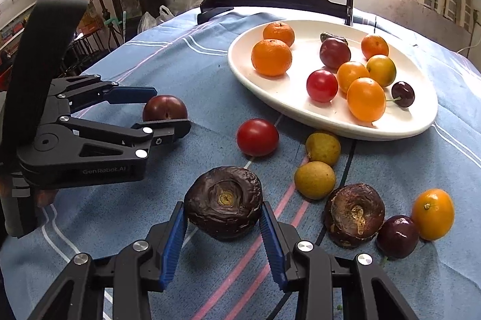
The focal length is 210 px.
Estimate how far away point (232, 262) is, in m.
0.11
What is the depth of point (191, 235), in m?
0.13
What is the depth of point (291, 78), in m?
0.21
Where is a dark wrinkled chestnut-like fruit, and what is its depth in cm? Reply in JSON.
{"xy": [223, 201], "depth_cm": 11.4}
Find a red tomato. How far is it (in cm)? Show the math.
Location: (256, 137)
Edge pixels: (236, 138), (279, 138)
Apparent size = 279 - 236 = 43 px
Real size: about 3.1 cm
Depth = focal length * real size / apparent size = 210 * 3.1 / 43 = 15.1 cm
